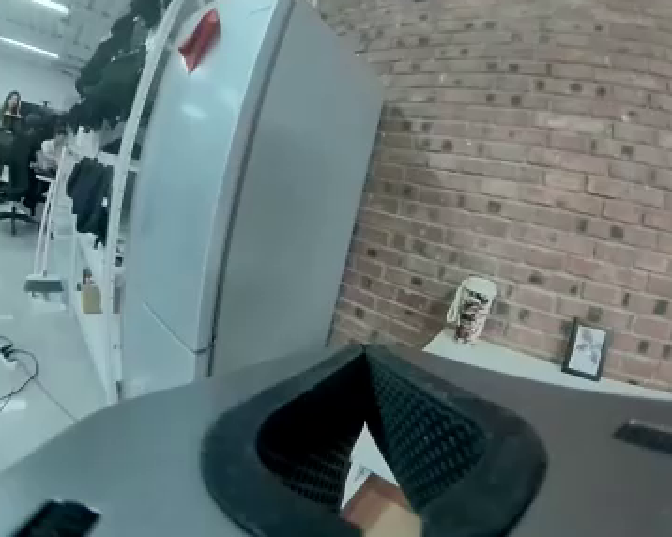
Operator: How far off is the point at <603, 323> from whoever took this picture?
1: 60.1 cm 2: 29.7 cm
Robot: 1
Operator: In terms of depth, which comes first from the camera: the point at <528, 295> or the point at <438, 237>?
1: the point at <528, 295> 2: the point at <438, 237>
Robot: 1
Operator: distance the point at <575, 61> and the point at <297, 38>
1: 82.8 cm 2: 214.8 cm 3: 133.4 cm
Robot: 1
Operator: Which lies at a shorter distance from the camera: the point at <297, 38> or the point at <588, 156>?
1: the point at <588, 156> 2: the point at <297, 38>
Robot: 2
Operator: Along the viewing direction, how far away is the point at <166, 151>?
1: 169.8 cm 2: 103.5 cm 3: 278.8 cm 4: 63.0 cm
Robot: 4
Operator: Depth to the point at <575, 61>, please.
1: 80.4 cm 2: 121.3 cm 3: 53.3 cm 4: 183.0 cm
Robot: 3
